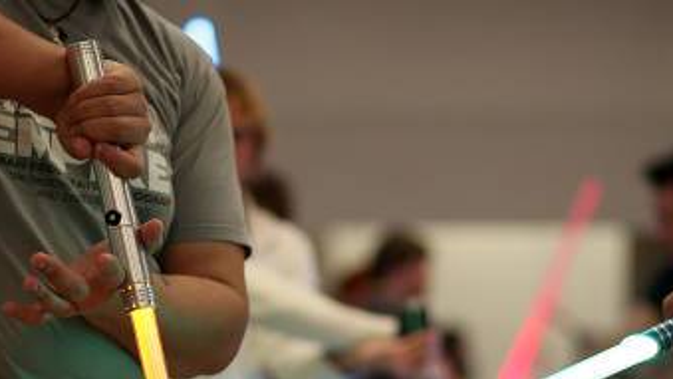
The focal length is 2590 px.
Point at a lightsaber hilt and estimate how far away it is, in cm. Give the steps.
Pixel: (116, 195)
Edge pixels: (78, 42), (141, 308)
Size in the image = sqrt((141 - 78)^2 + (308 - 42)^2) = 273 px
Real size: about 32.2 cm
Distance from the camera = focal length * real size / size in the image = 2590 * 32.2 / 273 = 305.5 cm
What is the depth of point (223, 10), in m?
4.088
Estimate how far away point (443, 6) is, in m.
4.278
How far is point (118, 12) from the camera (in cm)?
333.2
